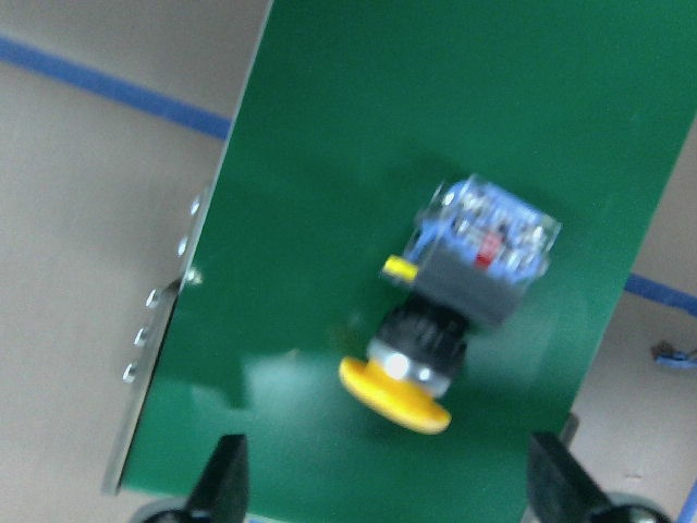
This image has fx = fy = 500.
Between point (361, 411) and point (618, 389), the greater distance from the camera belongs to point (618, 389).
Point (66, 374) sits 23.7 centimeters from the camera.
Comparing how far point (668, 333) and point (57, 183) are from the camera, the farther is point (668, 333).
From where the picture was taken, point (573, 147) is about 17.2 centimeters away.
